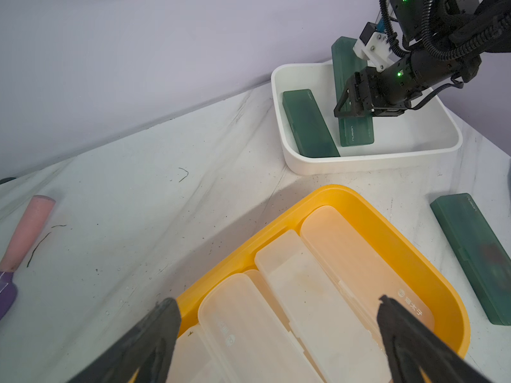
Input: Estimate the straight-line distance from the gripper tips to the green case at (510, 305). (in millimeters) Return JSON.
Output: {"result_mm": 417}
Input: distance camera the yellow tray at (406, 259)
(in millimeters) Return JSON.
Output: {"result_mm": 305}
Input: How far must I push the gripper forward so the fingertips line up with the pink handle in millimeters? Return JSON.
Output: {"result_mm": 211}
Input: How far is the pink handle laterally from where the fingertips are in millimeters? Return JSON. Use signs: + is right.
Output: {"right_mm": -356}
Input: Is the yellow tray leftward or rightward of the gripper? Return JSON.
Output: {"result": "right"}
